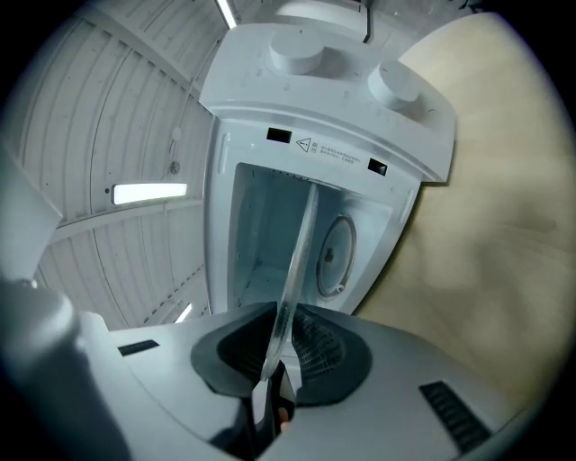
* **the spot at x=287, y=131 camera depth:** 0.11 meters.
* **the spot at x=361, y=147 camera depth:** 0.11 meters.
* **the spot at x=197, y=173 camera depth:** 2.46 meters.
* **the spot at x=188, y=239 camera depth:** 2.75 meters.
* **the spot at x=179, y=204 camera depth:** 2.02 meters.
